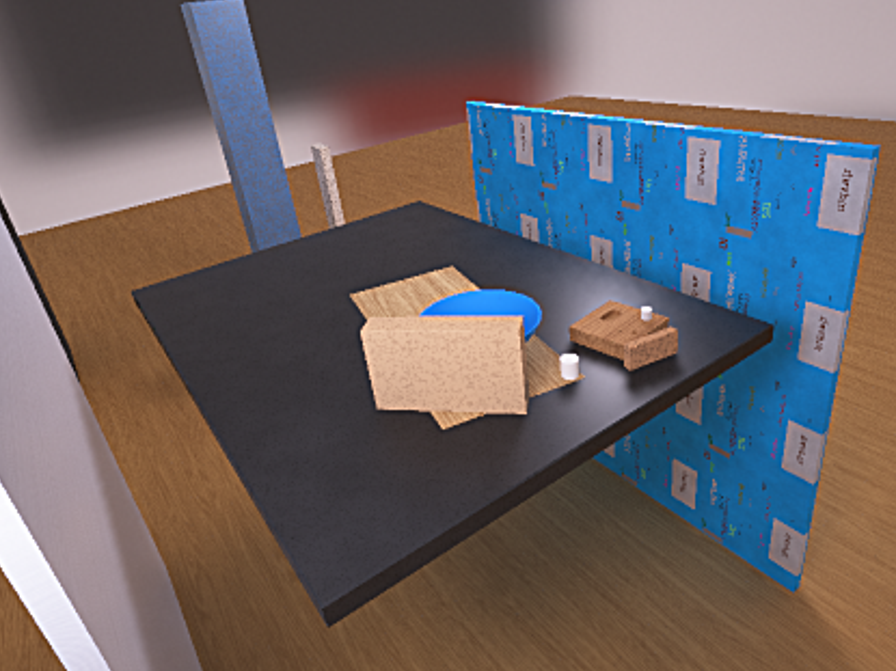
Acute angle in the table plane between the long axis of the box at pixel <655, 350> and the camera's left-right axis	23 deg
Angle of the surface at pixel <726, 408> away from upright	0 deg
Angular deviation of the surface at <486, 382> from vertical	0 deg
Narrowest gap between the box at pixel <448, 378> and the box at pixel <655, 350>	137 millimeters
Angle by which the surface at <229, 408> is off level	0 deg
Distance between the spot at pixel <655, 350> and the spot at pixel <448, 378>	278 millimeters
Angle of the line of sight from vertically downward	61 deg
